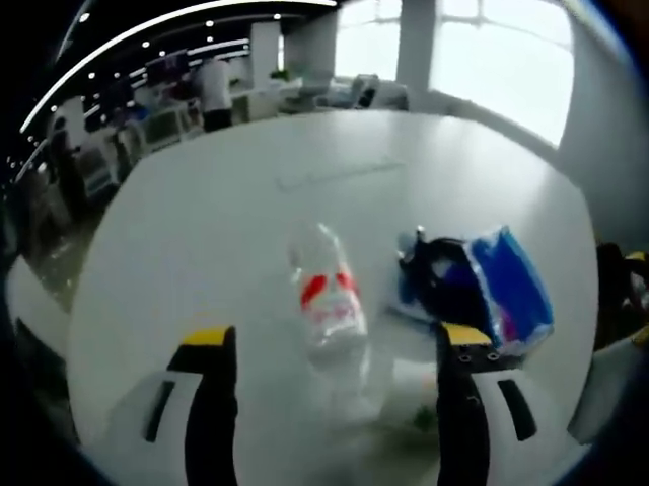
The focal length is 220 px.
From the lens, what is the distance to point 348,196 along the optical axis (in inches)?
13.38

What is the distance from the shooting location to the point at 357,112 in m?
0.865

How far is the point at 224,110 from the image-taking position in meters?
1.921

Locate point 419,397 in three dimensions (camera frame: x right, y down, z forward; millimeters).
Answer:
(51, 94, 94)

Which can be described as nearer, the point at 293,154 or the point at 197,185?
the point at 197,185

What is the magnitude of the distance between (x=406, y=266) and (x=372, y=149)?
0.399m

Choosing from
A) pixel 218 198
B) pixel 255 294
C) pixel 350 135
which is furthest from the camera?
pixel 350 135

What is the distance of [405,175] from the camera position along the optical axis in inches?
16.04

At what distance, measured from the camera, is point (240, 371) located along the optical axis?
0.482 ft

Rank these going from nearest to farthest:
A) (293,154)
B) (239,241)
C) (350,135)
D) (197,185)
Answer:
1. (239,241)
2. (197,185)
3. (293,154)
4. (350,135)

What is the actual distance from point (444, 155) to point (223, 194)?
0.578 metres

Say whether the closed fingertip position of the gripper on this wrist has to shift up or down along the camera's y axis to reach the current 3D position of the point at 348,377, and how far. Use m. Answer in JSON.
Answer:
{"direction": "down", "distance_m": 0.063}

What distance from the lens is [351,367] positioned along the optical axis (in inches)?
6.20

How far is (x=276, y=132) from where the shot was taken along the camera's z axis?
60.5 cm

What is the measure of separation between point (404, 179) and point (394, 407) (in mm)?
384

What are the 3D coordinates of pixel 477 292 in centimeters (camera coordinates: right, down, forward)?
(13.4, 4.9, 16.3)

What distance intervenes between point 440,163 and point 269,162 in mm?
418

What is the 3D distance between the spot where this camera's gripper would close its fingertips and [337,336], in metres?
0.019

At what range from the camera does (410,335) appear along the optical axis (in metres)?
0.177

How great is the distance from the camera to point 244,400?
128mm

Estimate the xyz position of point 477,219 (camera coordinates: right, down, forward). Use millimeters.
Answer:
(252, -35, 317)

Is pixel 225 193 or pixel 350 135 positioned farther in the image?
pixel 350 135

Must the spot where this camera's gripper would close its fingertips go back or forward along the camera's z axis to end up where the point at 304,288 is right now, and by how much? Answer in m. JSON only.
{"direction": "forward", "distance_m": 0.032}

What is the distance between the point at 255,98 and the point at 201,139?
2.253 meters

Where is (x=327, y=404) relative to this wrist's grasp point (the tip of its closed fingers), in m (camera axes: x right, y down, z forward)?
(-0.002, 0.080, 0.008)

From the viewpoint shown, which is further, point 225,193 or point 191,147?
point 191,147

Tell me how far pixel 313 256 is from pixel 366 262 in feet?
0.278
